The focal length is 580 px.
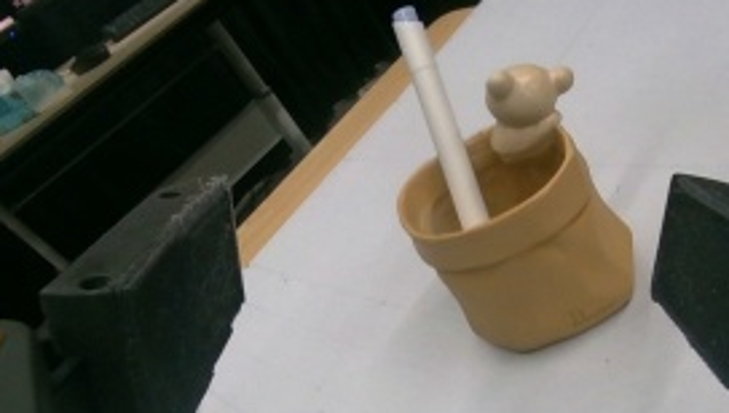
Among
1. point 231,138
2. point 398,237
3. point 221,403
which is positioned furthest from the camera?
point 231,138

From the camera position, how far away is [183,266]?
88 millimetres

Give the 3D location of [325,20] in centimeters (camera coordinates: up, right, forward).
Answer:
(71.9, -14.5, 234.0)

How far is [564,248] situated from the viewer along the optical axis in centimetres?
21.5

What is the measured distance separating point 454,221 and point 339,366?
10.4 centimetres

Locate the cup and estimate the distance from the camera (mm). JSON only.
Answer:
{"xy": [526, 250], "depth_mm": 213}

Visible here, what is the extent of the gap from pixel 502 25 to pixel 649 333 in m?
0.38

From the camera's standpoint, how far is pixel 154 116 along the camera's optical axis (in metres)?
1.69

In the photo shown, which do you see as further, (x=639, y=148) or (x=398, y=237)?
(x=398, y=237)

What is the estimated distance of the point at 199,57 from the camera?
174.7 cm

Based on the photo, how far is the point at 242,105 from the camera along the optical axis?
1.86 metres

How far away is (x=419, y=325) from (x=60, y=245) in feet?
4.87

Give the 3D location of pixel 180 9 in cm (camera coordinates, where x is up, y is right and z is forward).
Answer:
(39.5, -36.7, 124.5)

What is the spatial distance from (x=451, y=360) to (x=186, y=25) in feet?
3.44

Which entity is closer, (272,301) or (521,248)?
(521,248)

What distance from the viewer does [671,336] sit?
21.9cm

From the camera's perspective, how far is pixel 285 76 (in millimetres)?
2253

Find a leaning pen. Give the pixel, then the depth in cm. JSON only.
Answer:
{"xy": [435, 116], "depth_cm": 24.6}

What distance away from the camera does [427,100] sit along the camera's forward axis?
0.817ft
